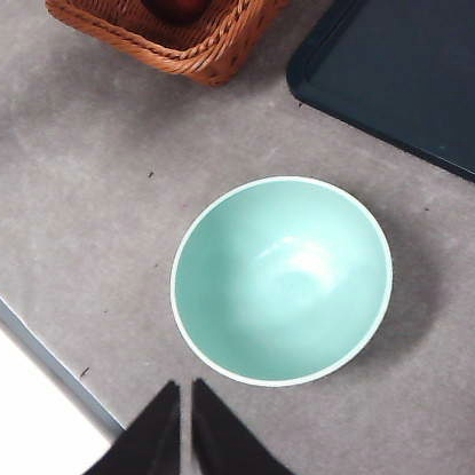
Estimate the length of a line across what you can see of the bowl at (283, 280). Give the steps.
True span ≈ 12.2 cm
Edge pixels: (171, 282), (392, 282)
Span in pixels = 392 − 171 = 221 px
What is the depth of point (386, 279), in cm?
26.3
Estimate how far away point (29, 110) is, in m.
0.48
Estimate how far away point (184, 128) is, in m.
0.41
